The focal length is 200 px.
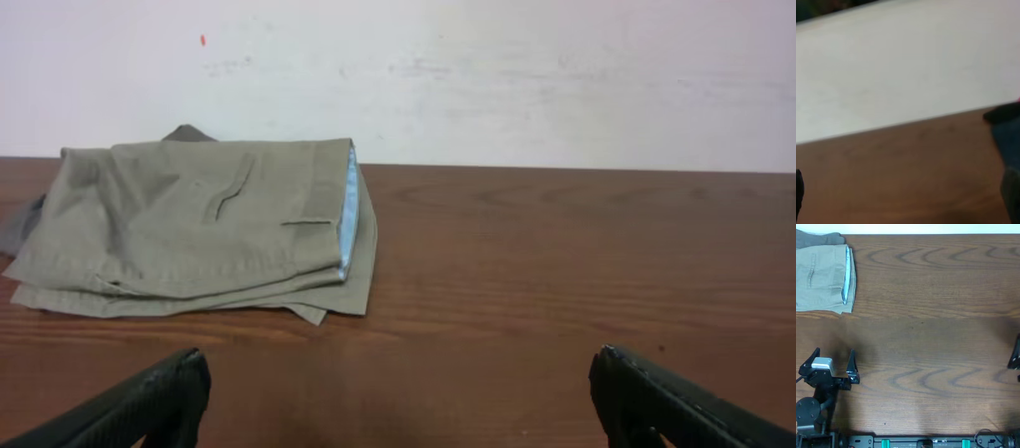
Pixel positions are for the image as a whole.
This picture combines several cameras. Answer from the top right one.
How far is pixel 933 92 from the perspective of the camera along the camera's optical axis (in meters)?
0.62

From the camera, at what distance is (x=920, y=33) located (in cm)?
53.7

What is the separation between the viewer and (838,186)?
499 mm

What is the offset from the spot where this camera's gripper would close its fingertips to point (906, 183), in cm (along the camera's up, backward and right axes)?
(-12.9, -37.0, 0.0)

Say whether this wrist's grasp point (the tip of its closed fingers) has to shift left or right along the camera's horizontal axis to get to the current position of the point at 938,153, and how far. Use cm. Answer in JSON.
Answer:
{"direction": "right", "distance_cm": 8.1}

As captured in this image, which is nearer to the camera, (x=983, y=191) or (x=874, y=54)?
(x=983, y=191)

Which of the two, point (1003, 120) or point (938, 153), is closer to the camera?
point (938, 153)

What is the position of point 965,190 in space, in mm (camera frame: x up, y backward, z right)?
(-160, -418, 118)

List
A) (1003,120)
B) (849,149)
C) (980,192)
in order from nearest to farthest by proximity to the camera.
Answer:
(980,192) < (1003,120) < (849,149)

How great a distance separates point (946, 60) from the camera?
0.57 m

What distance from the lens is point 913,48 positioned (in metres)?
0.55

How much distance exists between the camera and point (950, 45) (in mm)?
557

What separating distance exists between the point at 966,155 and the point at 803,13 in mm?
584

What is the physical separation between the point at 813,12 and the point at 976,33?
0.46 metres

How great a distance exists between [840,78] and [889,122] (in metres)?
0.21

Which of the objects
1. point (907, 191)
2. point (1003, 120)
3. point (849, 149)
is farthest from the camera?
point (849, 149)

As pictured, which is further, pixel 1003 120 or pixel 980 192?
pixel 1003 120

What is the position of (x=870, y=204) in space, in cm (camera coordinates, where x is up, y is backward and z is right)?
(-20.1, -43.4, -8.2)

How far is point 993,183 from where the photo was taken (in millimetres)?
417

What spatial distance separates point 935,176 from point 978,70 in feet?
1.09

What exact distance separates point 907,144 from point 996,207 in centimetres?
27.8

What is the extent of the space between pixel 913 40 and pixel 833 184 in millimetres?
433

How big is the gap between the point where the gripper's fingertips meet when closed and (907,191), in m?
0.38

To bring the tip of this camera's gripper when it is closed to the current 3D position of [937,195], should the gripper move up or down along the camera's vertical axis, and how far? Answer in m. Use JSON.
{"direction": "down", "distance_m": 0.139}

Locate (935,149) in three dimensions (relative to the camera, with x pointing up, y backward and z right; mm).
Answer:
(-99, -543, 74)

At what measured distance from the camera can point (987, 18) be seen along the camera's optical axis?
0.53 meters

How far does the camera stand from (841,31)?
52.5 centimetres
